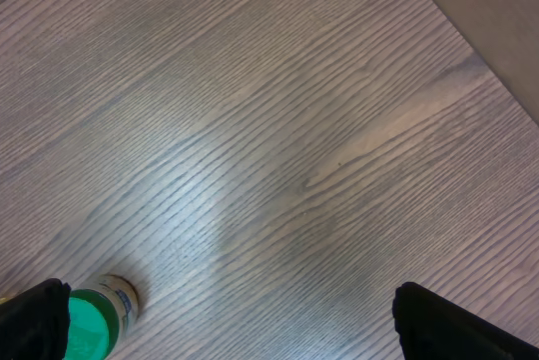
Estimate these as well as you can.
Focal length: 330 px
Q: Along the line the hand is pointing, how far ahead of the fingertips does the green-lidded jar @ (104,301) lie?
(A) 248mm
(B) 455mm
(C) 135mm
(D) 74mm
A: (C) 135mm
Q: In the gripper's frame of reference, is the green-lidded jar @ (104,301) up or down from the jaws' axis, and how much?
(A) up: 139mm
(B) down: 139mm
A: (B) down: 139mm
